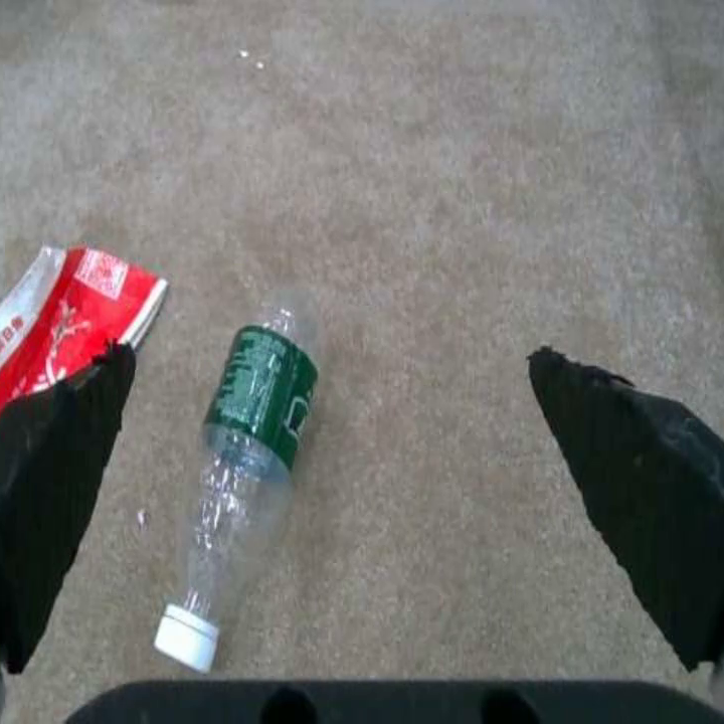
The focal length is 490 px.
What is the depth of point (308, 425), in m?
0.345
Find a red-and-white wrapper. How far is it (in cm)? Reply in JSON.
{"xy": [78, 300], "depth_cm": 38.7}
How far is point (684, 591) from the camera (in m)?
0.081
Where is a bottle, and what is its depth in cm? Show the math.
Pixel: (259, 408)
Endpoints: (201, 470), (293, 491)
Size in pixels = sqrt((293 - 201)^2 + (491 - 470)^2) = 94 px
True size ≈ 5.7 cm
Depth = focal length * true size / size in pixels = 490 * 5.7 / 94 = 29.7 cm
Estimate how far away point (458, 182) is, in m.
0.437
